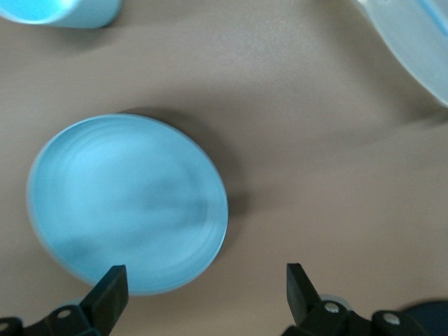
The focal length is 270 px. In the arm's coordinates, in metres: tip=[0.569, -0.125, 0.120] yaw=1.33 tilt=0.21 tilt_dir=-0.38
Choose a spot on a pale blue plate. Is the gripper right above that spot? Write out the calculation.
Pale blue plate: pixel (124, 192)
Going straight down, the gripper lands at: (217, 190)
Offset right in the image ≈ -0.097 m
Offset up in the image ≈ -0.003 m
Image right, in the arm's axes = (cos(yaw), sin(yaw)) = (cos(1.33), sin(1.33)) = (0.238, 0.971)
Image up, in the arm's axes = (-sin(yaw), cos(yaw)) = (-0.971, 0.238)
Move = offset right × image right + offset up × image up = -0.097 × (0.238, 0.971) + (-0.003) × (-0.971, 0.238) = (-0.020, -0.095) m
Goal = tip + move = (0.569, -0.125) + (-0.020, -0.095) = (0.549, -0.220) m
Length of the move = √((-0.020)² + (-0.095)²) = 0.097 m
Lined up (within 0.02 m)? 0.097 ≥ 0.02, so no
